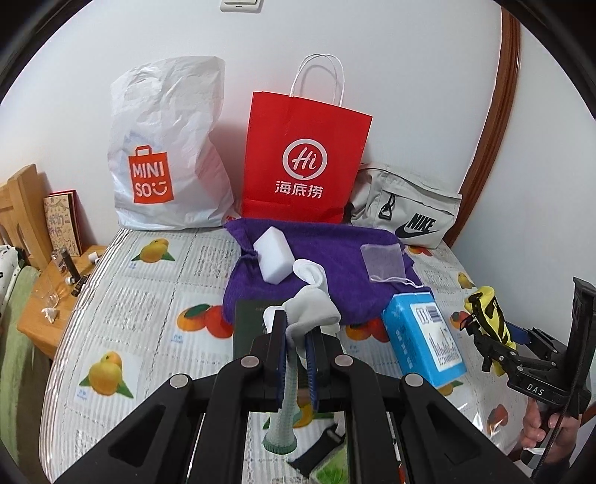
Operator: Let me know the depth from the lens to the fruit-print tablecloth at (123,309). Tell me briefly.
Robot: Approximately 26.5 cm.
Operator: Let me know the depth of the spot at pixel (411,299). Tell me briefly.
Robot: Approximately 31.9 cm.
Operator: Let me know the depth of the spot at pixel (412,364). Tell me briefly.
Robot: Approximately 26.4 cm.
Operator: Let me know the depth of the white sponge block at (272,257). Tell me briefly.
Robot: Approximately 34.9 cm.
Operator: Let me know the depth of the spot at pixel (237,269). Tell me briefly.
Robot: Approximately 32.5 cm.
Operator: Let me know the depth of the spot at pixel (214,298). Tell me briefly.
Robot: Approximately 32.2 cm.
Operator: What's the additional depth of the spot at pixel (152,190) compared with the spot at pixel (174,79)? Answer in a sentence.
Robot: The spot at pixel (152,190) sits 10.1 cm further back.
